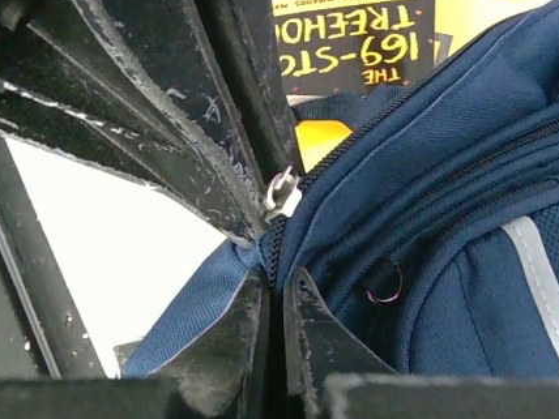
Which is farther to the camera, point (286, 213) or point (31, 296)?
point (31, 296)

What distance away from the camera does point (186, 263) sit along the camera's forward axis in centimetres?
34.9

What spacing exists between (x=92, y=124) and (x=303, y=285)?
0.06m

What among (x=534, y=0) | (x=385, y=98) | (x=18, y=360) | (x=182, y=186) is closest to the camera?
(x=182, y=186)

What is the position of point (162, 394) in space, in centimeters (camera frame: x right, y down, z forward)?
(-0.7, 1.1, 3.4)

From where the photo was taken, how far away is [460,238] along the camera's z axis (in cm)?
15.3

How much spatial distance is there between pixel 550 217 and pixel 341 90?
0.522 ft

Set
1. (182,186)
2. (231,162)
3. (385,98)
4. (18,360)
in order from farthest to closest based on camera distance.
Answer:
(18,360) > (385,98) > (182,186) > (231,162)

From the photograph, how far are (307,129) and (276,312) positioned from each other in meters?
0.21

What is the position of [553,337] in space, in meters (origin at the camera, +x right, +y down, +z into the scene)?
(0.073, 0.034, 0.150)

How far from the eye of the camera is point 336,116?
292mm

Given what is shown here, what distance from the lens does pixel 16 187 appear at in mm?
387

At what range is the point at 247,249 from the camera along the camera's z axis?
149 millimetres

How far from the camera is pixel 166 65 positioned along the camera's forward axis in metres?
0.09

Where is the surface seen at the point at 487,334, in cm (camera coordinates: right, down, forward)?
(5.6, 3.4, 15.1)

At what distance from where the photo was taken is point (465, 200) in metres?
0.16

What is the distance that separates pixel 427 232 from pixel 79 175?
11.02 inches

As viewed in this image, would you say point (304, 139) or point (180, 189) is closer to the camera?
point (180, 189)

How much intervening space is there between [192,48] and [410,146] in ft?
0.25

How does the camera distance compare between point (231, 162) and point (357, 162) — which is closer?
point (231, 162)

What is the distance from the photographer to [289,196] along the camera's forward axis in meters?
0.14

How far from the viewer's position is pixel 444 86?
0.16m

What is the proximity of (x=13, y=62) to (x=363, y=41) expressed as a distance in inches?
8.82
